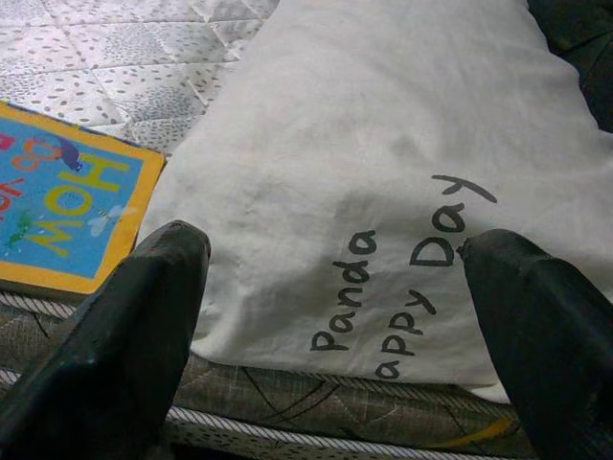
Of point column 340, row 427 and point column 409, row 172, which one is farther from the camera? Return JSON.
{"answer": "point column 340, row 427"}
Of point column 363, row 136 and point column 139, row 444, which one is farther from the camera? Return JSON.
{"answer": "point column 363, row 136"}
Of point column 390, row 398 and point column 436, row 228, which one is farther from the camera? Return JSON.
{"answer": "point column 390, row 398"}
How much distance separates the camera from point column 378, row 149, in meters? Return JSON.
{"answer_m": 0.222}
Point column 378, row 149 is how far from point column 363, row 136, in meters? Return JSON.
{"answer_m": 0.013}
